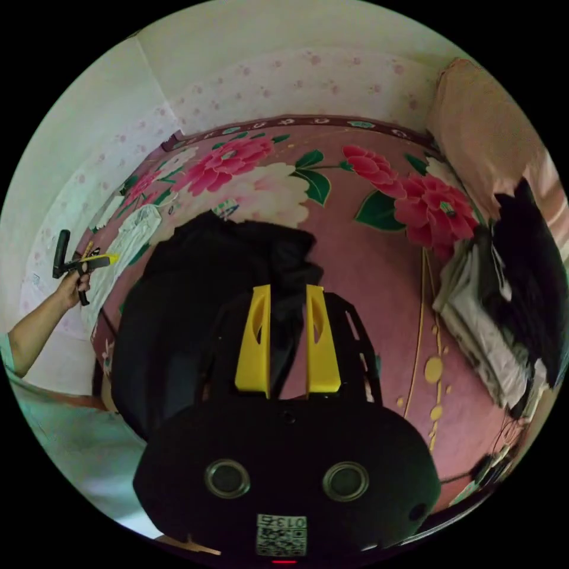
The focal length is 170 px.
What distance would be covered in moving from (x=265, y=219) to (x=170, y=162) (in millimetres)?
1451

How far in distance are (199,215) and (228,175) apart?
29.8 centimetres

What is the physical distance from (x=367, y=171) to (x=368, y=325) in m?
0.595

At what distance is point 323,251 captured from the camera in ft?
1.298

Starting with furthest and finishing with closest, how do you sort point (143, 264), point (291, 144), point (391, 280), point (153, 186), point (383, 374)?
point (153, 186)
point (291, 144)
point (143, 264)
point (391, 280)
point (383, 374)

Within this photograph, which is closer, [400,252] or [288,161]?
[400,252]

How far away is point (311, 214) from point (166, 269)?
1.598 feet

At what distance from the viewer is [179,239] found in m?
0.495

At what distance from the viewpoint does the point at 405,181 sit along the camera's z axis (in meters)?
0.471

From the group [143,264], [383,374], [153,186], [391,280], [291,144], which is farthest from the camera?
[153,186]

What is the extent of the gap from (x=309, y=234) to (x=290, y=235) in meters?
0.048

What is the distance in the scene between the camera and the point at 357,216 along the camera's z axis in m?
0.425

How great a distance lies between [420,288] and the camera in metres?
0.318

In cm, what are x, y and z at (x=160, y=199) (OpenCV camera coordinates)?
(-71.7, -51.2, 70.5)

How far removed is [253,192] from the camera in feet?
1.771

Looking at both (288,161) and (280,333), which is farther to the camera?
(288,161)

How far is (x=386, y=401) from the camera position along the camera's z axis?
241 mm

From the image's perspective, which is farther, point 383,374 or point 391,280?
point 391,280

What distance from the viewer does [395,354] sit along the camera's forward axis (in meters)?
0.275

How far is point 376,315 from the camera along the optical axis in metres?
0.315

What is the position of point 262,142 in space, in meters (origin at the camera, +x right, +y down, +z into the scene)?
(-0.144, -0.882, 0.764)

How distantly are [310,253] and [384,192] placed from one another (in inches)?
14.62

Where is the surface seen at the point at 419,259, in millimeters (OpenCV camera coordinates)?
(346, -76, 346)
